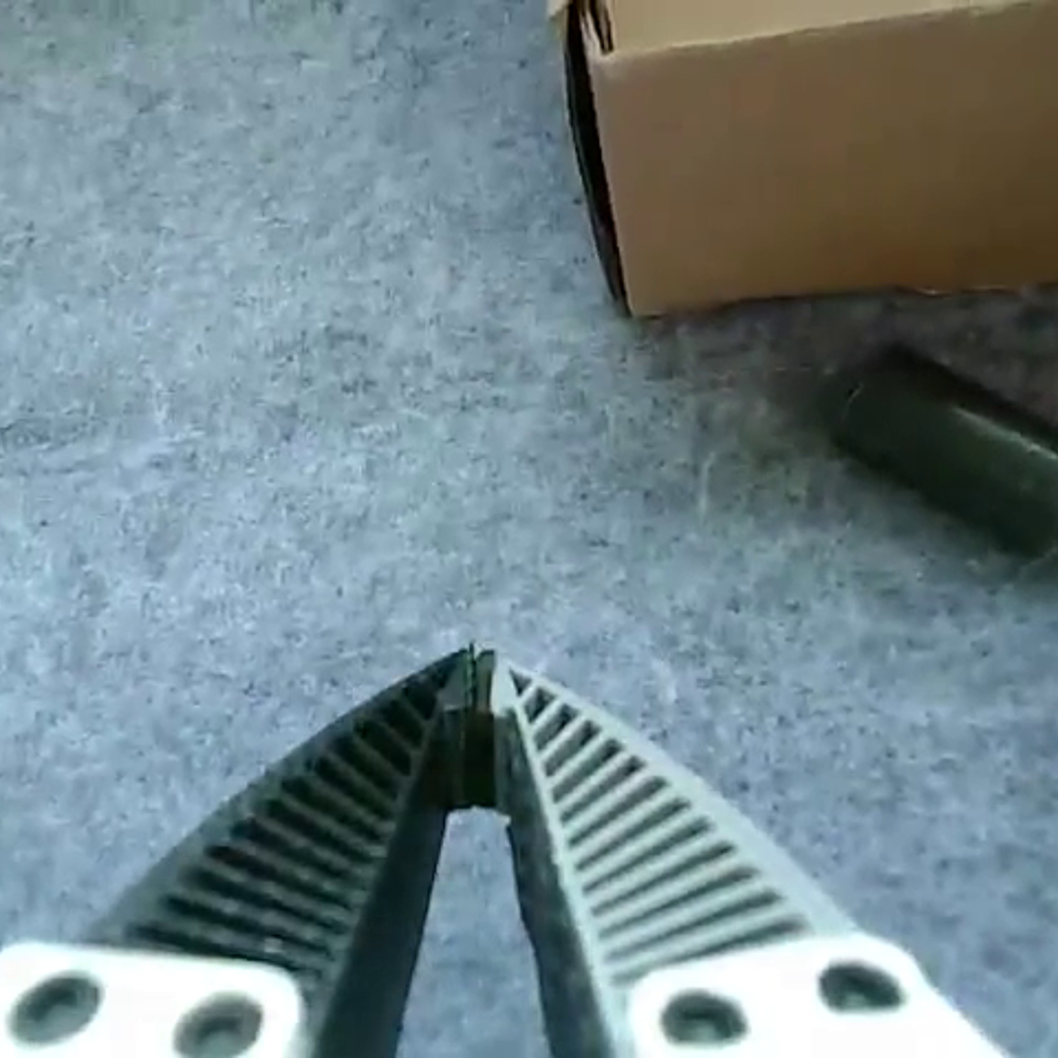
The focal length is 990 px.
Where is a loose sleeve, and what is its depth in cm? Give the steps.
Location: (968, 450)
Edge pixels: (925, 499), (985, 386)
Apparent span = √((985 - 925)² + (499 - 386)²) = 128 px
Real span ≈ 1.8 cm
Depth = focal length × real span / apparent span = 990 × 1.8 / 128 = 13.9 cm
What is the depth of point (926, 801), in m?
0.137
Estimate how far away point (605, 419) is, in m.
0.166
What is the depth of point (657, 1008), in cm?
7.2
